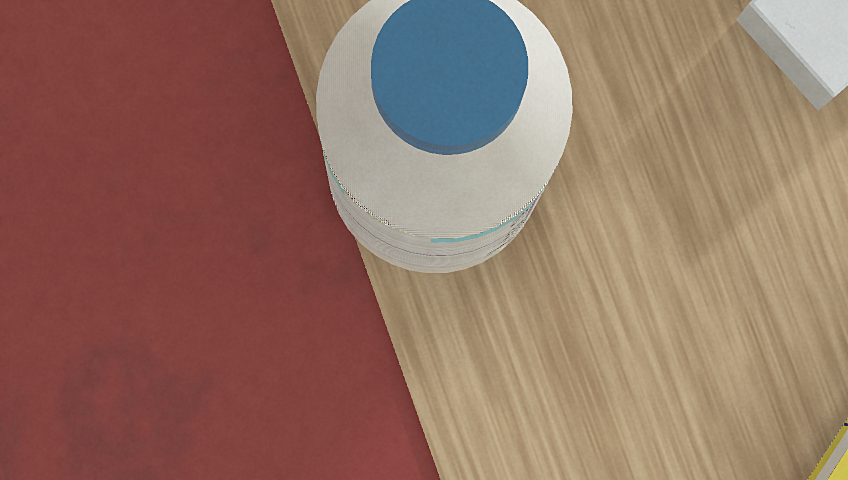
Operator: Depth check: is the point at (x=531, y=3) in front of the point at (x=502, y=138) from the camera's point of view?
Robot: no
Operator: How far does the camera sit from the bottle at (x=441, y=127)?
Robot: about 441 millimetres
Operator: What's the distance to the point at (x=682, y=81) from the camera position?
Robot: about 587 millimetres
